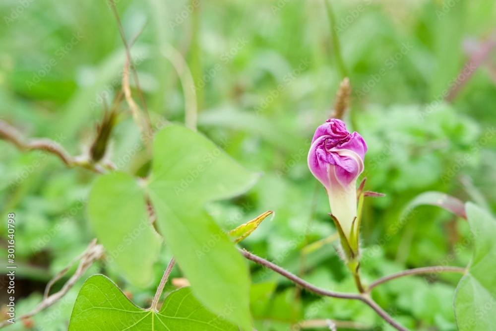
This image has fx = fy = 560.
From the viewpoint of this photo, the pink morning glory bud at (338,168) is 17 cm away.
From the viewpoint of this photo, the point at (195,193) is 15 cm away.
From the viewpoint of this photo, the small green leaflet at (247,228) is 17 cm away.
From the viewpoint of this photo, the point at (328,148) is 18 cm away.
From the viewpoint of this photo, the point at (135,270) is 14 cm away.
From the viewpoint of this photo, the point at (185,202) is 15 cm away.
